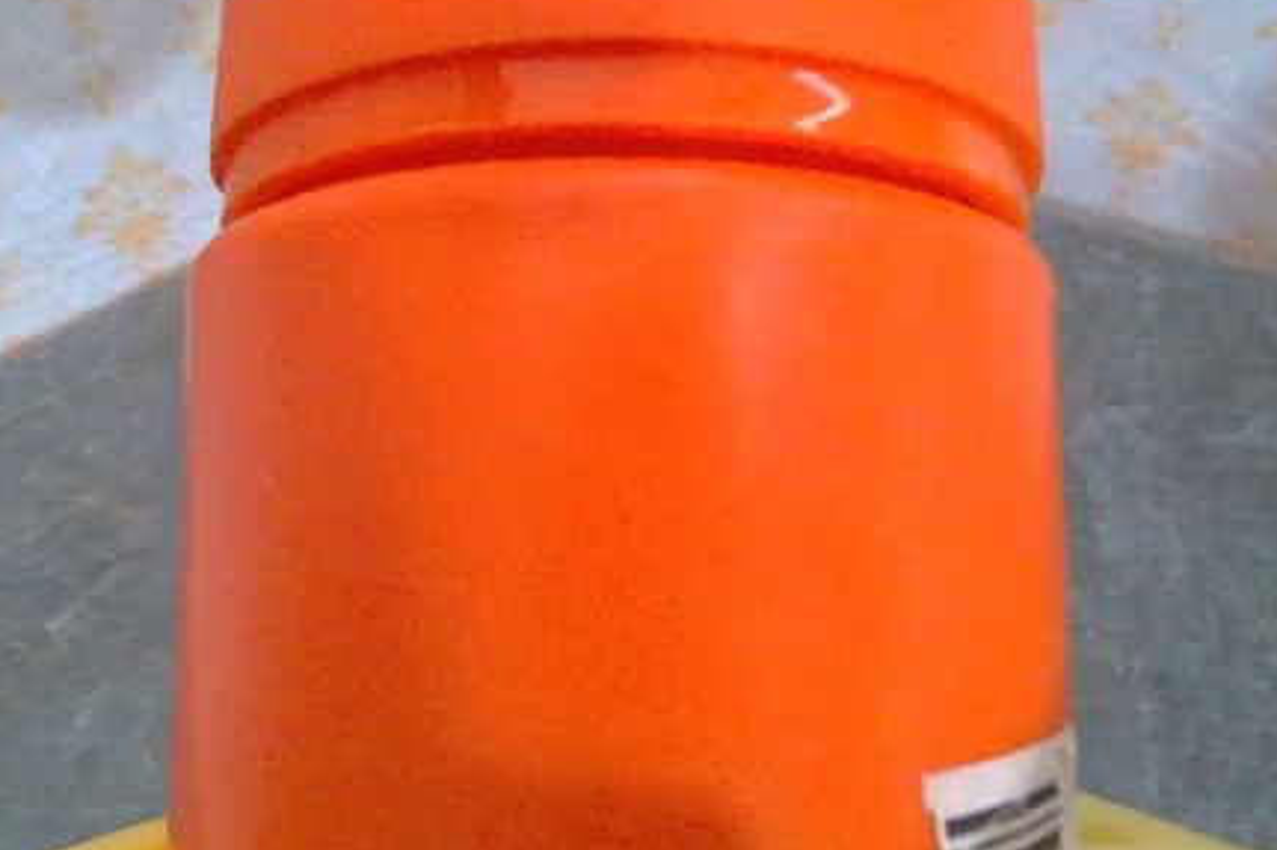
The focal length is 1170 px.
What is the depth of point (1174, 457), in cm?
44.5
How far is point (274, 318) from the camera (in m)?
0.055
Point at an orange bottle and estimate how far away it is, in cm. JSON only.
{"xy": [626, 531], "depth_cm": 4.9}
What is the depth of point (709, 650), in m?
0.048
